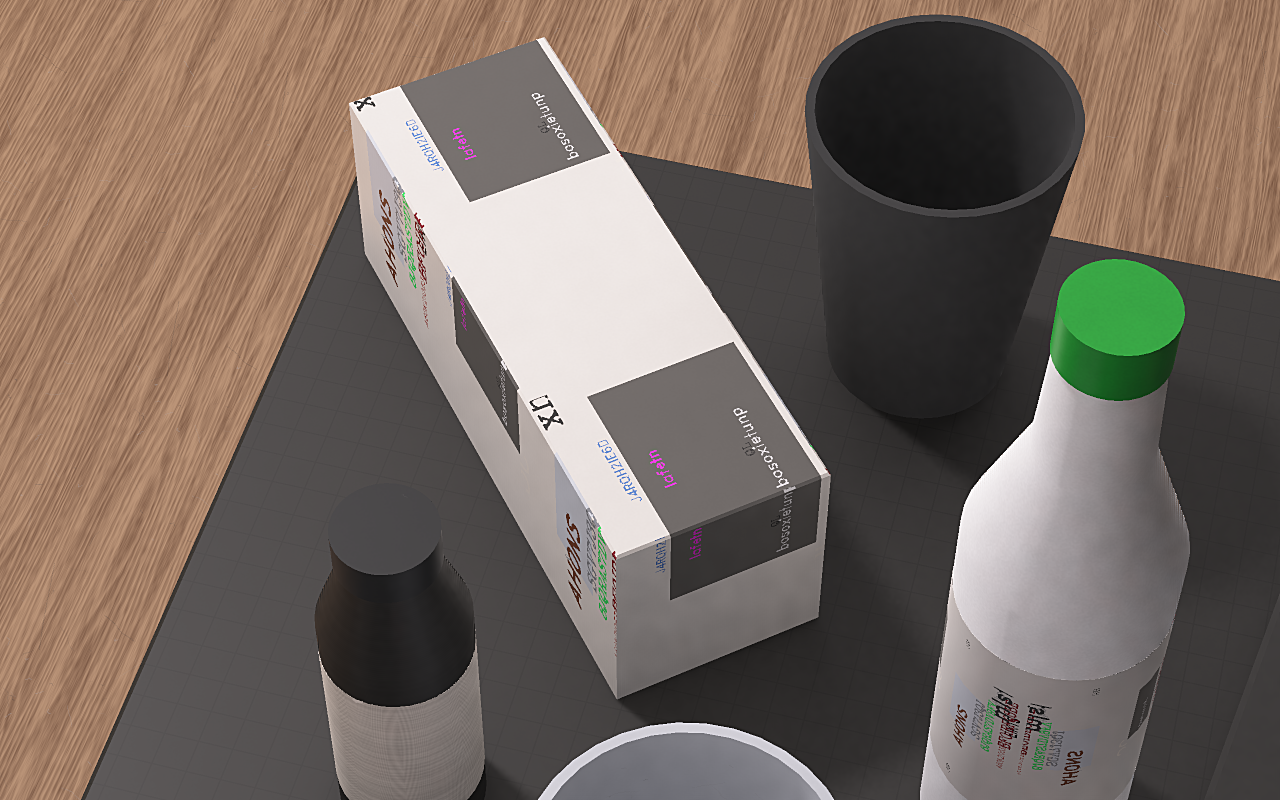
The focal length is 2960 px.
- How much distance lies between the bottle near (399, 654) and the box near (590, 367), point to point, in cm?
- 13.1 cm
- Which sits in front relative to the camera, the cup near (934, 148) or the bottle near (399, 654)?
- The bottle
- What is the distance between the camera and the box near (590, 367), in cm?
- 88.9 cm
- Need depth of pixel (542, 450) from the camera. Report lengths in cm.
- 88.2 cm
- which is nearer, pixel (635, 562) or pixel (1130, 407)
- Pixel (1130, 407)
